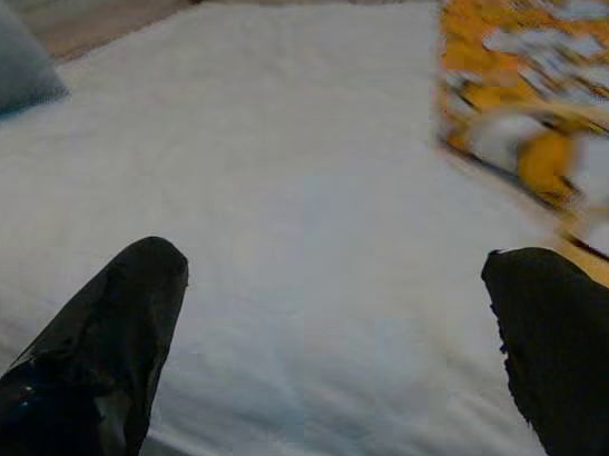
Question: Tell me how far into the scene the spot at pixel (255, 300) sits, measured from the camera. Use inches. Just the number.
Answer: 14.2

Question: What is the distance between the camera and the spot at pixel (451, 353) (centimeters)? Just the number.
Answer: 31.5

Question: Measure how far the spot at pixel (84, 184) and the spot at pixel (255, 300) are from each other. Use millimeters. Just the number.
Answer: 277

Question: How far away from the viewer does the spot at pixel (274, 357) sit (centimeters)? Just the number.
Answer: 33.3

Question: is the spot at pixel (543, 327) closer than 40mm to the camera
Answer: no

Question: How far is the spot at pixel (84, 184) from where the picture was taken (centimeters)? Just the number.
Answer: 50.8

